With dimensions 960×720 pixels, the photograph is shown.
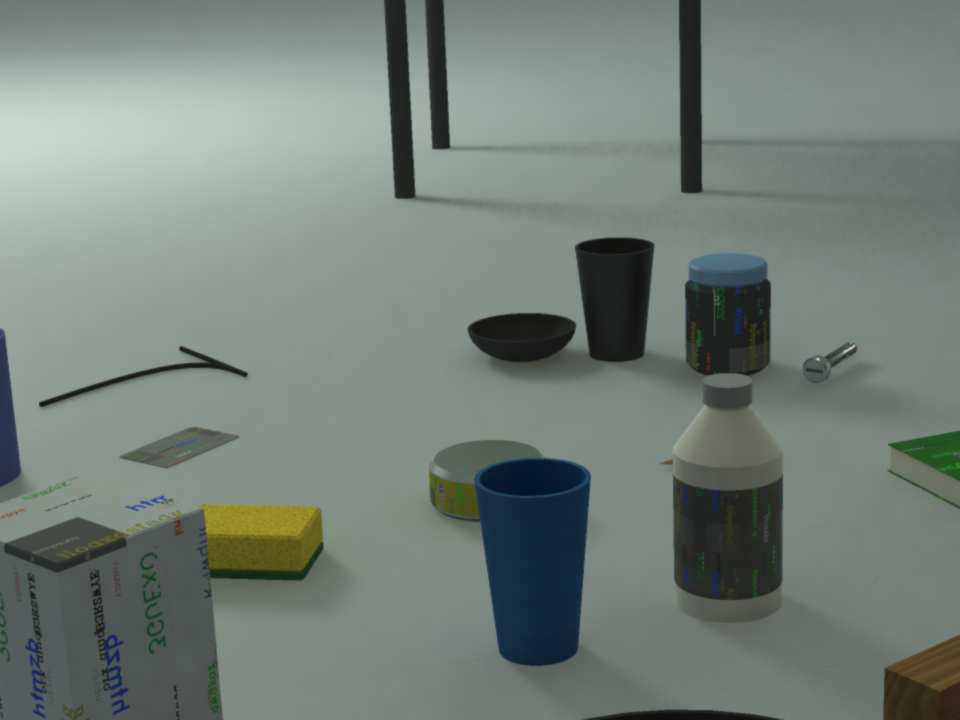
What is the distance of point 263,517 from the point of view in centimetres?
122.9

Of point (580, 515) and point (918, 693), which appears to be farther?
point (580, 515)

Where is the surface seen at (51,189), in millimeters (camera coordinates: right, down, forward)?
(-610, -243, 2605)

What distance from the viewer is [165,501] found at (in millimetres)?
742

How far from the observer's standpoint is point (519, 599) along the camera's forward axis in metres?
1.051

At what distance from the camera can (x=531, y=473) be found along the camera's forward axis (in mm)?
1089

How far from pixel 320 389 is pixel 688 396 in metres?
0.324

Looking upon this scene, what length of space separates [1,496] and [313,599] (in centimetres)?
33.4

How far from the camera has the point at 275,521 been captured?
122.0 cm

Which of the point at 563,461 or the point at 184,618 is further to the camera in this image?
the point at 563,461

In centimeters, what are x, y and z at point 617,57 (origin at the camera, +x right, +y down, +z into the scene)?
(28.5, -62.7, 379.5)

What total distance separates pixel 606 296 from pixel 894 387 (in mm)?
265

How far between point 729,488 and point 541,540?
0.127m

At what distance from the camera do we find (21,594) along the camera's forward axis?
0.705m

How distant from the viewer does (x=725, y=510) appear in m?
1.091

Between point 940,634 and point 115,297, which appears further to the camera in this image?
point 115,297

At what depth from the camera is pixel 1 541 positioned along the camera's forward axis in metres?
0.707
